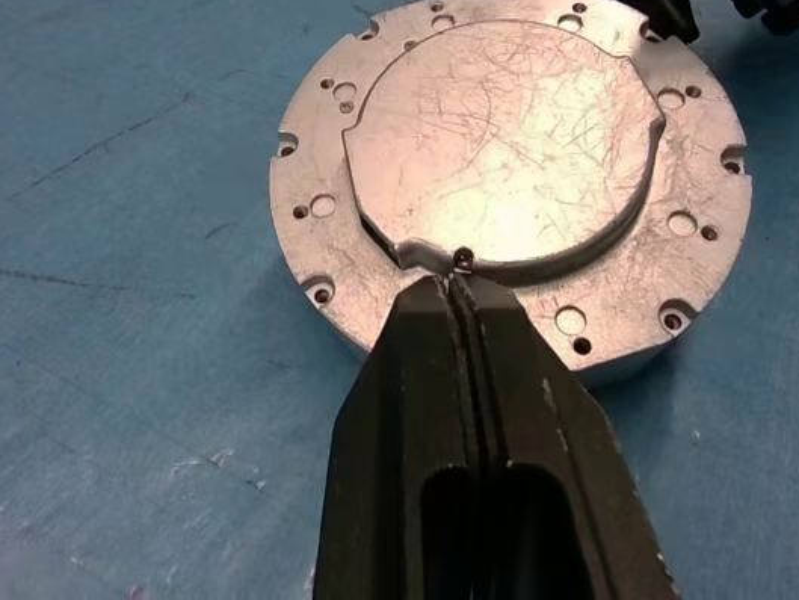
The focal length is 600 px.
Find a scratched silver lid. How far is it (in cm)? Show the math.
Pixel: (521, 127)
Edge pixels: (280, 144), (750, 204)
Size in the image = sqrt((750 - 280)^2 + (204 - 144)^2) = 474 px
Real size: about 9.6 cm
Depth = focal length * real size / size in the image = 600 * 9.6 / 474 = 12.2 cm
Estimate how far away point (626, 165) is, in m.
0.110
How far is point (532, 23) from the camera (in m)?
0.128
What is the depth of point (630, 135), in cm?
11.3
